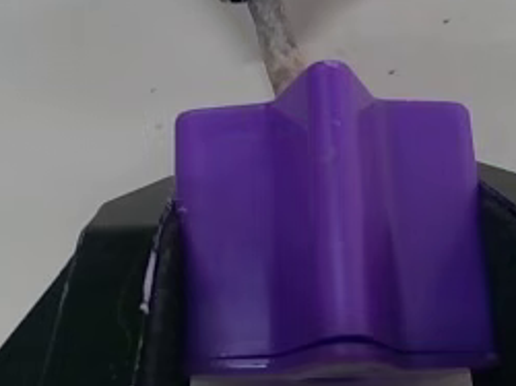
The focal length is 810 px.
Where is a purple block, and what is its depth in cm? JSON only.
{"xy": [327, 199], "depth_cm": 7.5}
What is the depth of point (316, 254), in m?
0.07
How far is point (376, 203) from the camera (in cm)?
7.9
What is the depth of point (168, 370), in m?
0.07
